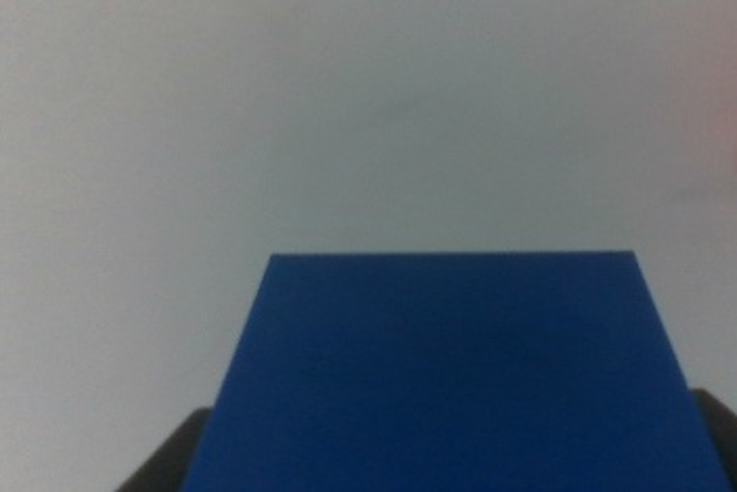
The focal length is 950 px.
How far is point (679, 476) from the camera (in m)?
0.10
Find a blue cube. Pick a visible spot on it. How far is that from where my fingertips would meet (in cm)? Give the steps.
Where the fingertips would meet: pixel (462, 482), depth ≈ 11.9 cm
Blue cube: pixel (457, 461), depth ≈ 10.1 cm
Ahead = object depth - fingertip depth = 10.1 - 11.9 = -1.8 cm
Right of the fingertips ≈ -0.1 cm
Down from the fingertips ≈ -0.7 cm
Total distance = sqrt(ahead^2 + right^2 + down^2) = sqrt((-1.8)^2 + (-0.1)^2 + (-0.7)^2) = 1.9 cm
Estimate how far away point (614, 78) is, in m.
0.25
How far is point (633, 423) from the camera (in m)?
0.11
